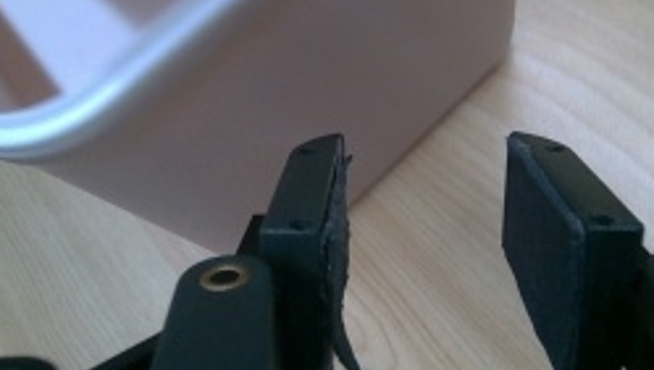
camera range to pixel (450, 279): 20.6 cm.
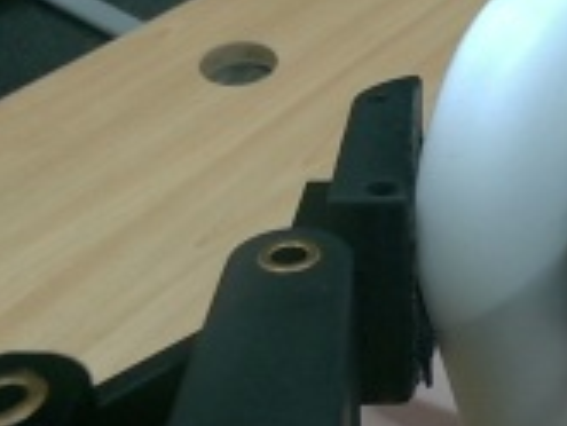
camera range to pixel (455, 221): 8.3 cm.
